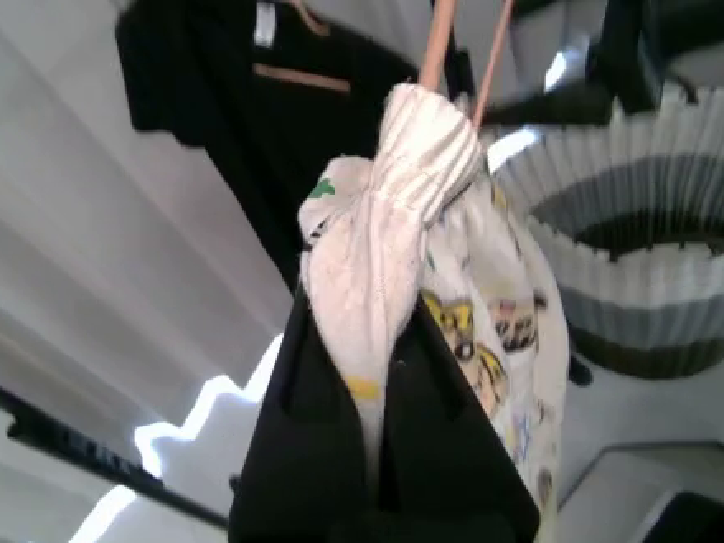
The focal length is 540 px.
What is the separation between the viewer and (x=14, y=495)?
116.1 centimetres

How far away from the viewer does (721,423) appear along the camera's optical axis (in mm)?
1081

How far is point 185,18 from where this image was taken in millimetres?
529

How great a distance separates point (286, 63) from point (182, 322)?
2.820 ft

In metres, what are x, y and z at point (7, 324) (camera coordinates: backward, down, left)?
(-0.987, 0.104, 0.695)

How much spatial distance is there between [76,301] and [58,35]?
1.690 feet

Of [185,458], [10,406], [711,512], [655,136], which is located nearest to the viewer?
[10,406]

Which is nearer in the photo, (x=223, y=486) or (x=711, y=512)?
(x=711, y=512)

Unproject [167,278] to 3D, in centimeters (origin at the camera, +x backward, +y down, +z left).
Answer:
(-116.0, 1.5, 43.2)

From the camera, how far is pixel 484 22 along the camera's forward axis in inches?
54.34

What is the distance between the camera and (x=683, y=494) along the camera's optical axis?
2.661 feet

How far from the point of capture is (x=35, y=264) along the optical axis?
961mm

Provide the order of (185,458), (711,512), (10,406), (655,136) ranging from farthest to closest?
(185,458), (655,136), (711,512), (10,406)

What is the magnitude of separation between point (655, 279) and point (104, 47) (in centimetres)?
94.1

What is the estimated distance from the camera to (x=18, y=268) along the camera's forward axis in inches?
37.12

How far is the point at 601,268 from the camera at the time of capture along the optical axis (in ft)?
2.809

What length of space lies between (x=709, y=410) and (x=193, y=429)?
1.130 m

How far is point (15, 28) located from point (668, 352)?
121.6 cm

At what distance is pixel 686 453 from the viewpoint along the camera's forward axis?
856 millimetres

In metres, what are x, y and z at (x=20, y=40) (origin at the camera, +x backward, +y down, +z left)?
(-0.773, -0.358, 0.526)

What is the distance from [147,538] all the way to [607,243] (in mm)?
1242

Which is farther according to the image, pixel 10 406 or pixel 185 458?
pixel 185 458
